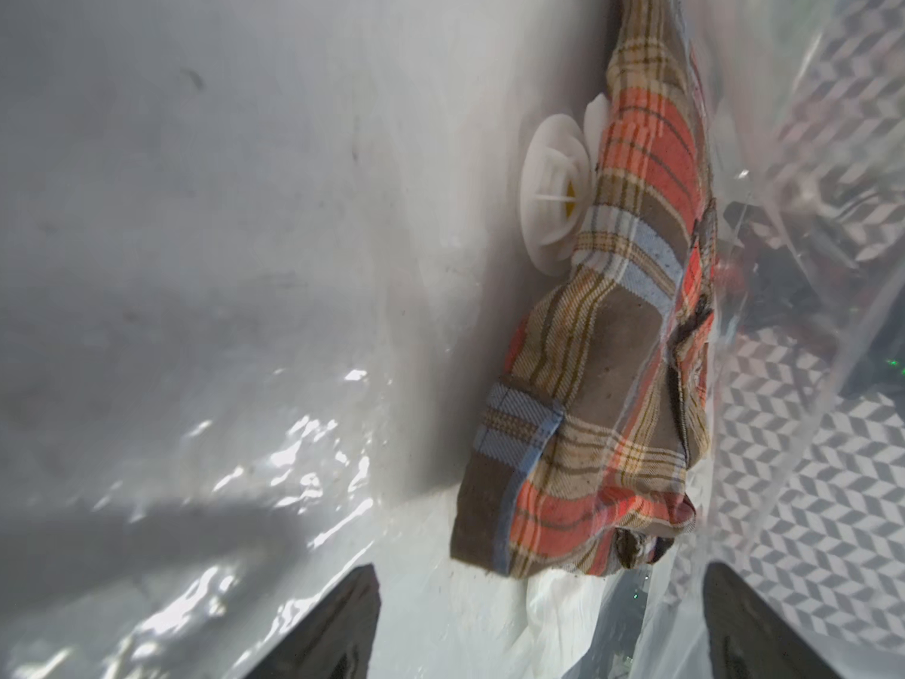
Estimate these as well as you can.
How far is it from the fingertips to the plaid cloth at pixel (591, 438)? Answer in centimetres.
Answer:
Roughly 4.9 cm.
